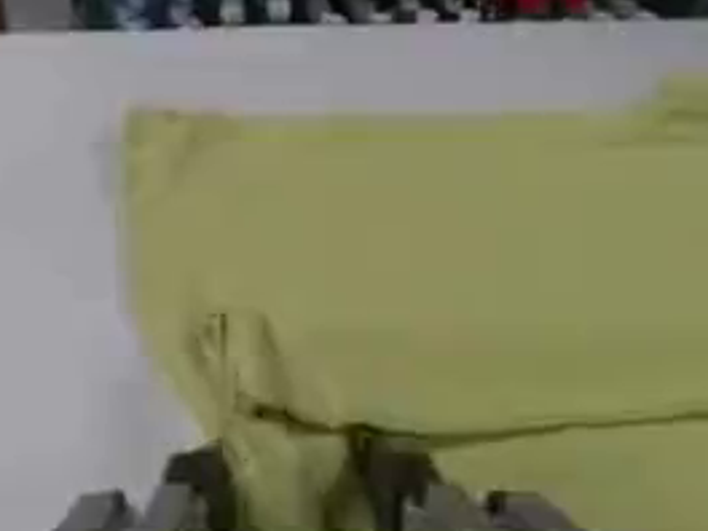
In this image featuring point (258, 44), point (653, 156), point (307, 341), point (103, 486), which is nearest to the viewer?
point (103, 486)

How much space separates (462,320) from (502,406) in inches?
1.70

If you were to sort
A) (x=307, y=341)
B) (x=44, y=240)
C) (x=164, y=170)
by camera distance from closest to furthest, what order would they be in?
1. (x=307, y=341)
2. (x=44, y=240)
3. (x=164, y=170)

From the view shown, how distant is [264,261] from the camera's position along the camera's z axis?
1.046ft

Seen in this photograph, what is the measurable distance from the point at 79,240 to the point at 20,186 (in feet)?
0.173

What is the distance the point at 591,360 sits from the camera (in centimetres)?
28.6

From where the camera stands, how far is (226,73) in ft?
1.586

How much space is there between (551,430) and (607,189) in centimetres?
16.4

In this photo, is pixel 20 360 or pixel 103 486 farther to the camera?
pixel 20 360

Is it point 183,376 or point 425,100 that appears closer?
point 183,376

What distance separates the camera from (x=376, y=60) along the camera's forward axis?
0.516 m

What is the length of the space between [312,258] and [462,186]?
3.54 inches

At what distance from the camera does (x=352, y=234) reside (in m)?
0.342

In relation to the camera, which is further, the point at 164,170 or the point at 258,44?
the point at 258,44

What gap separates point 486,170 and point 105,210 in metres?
0.167

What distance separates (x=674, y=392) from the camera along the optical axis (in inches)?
10.82

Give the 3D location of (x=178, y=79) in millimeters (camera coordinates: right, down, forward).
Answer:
(-96, -101, 471)

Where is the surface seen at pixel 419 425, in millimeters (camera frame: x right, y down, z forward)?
(17, 44, 250)

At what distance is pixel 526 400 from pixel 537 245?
95mm

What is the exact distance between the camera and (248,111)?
0.441 m

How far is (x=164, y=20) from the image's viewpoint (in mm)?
1291

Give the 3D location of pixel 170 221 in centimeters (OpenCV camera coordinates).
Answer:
(-7.2, -1.7, 33.8)

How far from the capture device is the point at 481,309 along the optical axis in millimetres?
306
